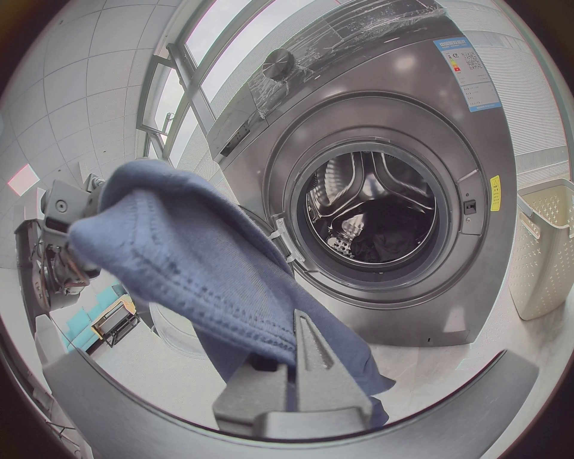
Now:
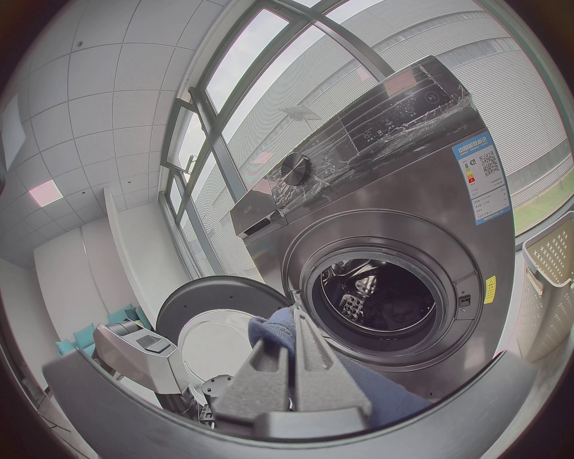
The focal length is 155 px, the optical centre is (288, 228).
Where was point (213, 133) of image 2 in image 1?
[192, 86]
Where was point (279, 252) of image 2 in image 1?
[259, 166]
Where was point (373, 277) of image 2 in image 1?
[360, 216]
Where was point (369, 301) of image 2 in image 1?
[358, 238]
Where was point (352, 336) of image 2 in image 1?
[342, 269]
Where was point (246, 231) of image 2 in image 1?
[223, 151]
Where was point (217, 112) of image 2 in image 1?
[197, 65]
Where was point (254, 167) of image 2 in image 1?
hidden
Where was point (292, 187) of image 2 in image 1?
[274, 82]
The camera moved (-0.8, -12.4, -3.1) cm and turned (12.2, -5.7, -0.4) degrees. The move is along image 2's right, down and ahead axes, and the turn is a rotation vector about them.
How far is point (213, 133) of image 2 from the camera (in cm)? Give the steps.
In image 1: (192, 86)
Lens distortion: too large to triangulate
Depth ≈ 146.9 cm
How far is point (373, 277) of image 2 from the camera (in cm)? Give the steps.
In image 1: (360, 216)
Lens distortion: too large to triangulate
Depth ≈ 54.3 cm
